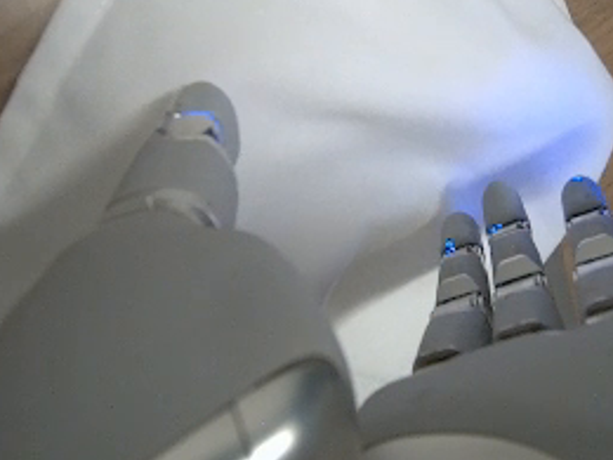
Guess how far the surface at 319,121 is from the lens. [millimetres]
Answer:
About 176 mm.
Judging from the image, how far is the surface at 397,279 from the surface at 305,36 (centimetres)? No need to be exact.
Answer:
I get 9 cm.
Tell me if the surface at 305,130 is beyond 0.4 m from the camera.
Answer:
no
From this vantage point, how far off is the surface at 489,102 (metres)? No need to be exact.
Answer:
That's 0.19 m.
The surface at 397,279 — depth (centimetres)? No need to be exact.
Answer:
Maybe 21 cm.
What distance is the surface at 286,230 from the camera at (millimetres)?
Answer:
Maybe 184 mm.
